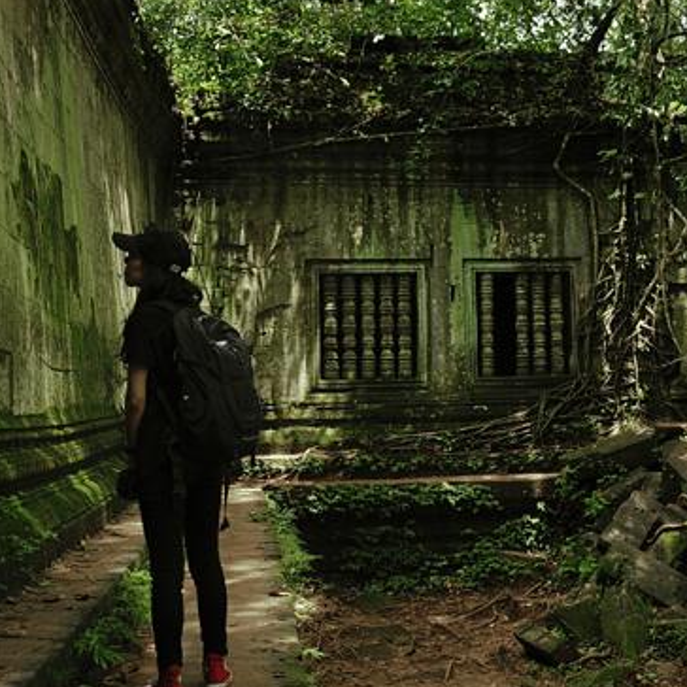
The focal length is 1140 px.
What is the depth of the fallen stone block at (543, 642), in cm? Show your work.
Edge pixels: (516, 632), (577, 658)
Real size ≈ 39.0 cm
Size in the image = √((577 − 516)² + (658 − 632)²) = 66 px
Distance = focal length × real size / size in the image = 1140 × 39.0 / 66 = 673.6 cm
